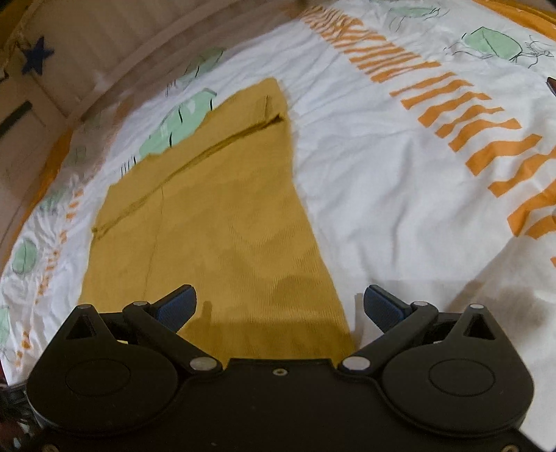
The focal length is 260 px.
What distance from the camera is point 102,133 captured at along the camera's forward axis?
85.5cm

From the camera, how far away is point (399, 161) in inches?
7.40

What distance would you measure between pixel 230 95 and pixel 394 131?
0.32 meters

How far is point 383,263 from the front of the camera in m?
0.15

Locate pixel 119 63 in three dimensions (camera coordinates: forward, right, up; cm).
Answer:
(90.9, -80.1, 80.6)

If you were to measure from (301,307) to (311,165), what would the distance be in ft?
0.43

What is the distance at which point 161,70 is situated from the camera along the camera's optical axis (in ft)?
3.18

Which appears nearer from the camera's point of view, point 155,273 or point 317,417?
point 317,417

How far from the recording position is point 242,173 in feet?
0.87

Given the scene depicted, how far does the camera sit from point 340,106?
0.27m

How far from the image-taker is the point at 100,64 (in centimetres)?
87.5

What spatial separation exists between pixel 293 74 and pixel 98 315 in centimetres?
43.3

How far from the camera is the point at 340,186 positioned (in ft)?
0.66

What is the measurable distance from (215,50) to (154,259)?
2.863 feet

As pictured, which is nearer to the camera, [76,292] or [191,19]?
[76,292]

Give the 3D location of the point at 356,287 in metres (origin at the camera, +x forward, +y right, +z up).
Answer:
(0.150, 0.045, -0.036)

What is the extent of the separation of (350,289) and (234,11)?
1.25 metres

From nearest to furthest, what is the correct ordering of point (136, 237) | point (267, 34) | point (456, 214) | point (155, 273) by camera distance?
1. point (456, 214)
2. point (155, 273)
3. point (136, 237)
4. point (267, 34)

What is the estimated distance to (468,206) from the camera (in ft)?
0.45

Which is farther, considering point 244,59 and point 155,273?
point 244,59

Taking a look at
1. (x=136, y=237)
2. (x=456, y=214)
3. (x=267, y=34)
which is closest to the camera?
(x=456, y=214)

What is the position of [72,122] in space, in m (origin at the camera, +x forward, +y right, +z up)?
(1.014, -1.171, 0.584)

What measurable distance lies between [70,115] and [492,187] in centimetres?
168.7
